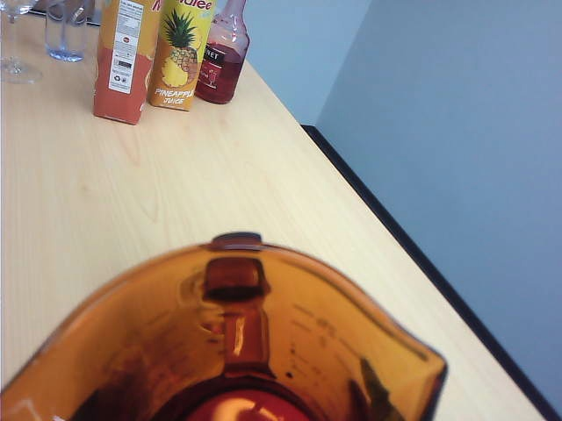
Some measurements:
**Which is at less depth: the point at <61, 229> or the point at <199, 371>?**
The point at <199, 371> sits closer.

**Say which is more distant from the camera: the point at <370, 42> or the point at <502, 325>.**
The point at <370, 42>, I'd say.

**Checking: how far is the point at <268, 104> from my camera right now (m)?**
About 0.91 meters from the camera.

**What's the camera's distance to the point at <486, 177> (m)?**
About 1.73 meters.

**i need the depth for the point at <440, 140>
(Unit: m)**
That's 1.93 meters.

